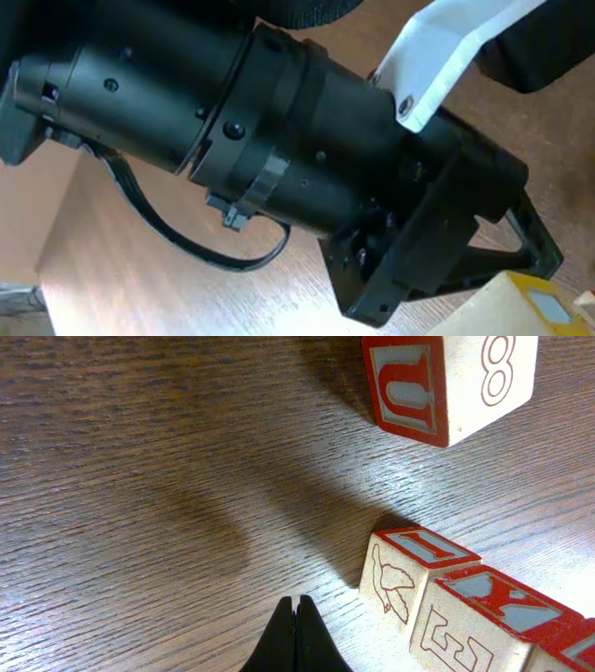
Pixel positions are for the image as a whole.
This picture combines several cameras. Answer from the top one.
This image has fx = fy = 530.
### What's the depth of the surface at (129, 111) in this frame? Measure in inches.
5.9

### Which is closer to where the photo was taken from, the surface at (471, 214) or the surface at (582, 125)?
surface at (471, 214)

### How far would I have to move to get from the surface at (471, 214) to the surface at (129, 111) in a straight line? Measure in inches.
3.9

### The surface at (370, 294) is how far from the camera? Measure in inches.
6.0

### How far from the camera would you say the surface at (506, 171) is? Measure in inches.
5.8

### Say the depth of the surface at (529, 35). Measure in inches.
5.9

